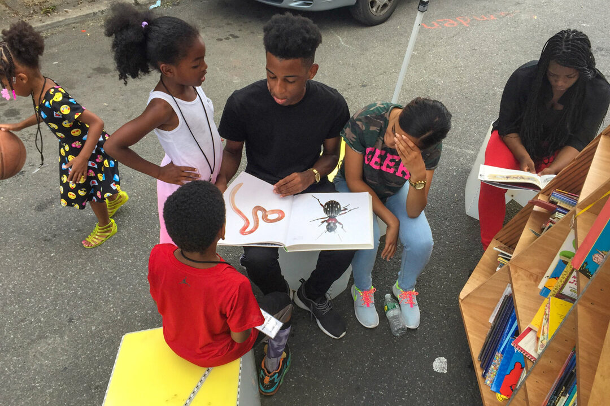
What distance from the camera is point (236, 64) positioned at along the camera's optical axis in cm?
446

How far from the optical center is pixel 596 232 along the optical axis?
1.23 m

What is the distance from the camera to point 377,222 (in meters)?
2.29

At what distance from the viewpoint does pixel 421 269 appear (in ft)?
7.46

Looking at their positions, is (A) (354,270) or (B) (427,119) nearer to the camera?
(B) (427,119)

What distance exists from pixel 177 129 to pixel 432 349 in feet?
5.66

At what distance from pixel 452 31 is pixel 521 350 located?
4.77 meters

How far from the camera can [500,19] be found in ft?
18.4

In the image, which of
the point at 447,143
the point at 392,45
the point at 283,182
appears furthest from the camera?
the point at 392,45

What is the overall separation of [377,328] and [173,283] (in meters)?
1.31

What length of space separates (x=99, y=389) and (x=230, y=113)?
1.48 meters

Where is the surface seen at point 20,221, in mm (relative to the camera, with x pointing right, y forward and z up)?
(-1896, 2828, -124)

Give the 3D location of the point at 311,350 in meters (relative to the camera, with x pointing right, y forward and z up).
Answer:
(0.03, 2.25, -0.78)

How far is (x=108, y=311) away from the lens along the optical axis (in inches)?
93.1

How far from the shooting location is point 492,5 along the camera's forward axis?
5934 mm

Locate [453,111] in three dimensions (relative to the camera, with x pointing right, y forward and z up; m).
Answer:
(1.41, 4.01, 0.86)

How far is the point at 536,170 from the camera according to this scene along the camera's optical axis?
260 cm

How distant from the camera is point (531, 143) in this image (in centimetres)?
251

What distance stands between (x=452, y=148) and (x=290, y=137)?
1982 millimetres

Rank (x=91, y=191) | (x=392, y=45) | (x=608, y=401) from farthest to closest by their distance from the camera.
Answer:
(x=392, y=45) > (x=91, y=191) > (x=608, y=401)

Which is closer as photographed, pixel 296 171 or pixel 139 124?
pixel 139 124

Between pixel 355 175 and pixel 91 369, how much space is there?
5.40 ft
